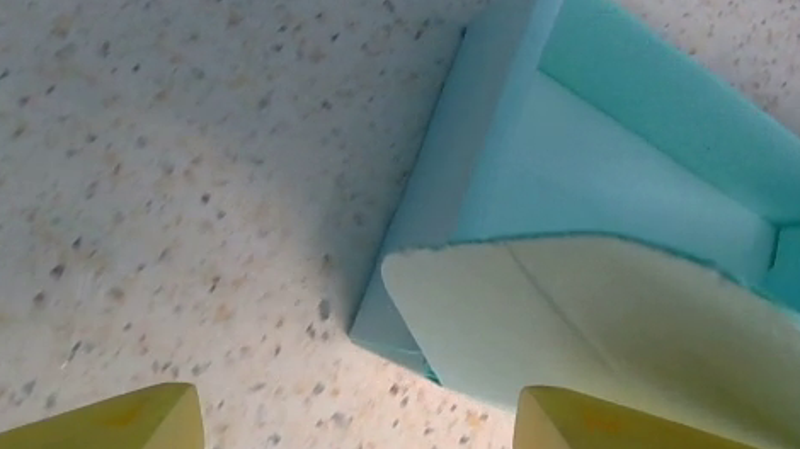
The gripper's remaining advance to be level with the box seen at [622, 160] is 5 inches.
To reach the box seen at [622, 160], the hand has to go right.
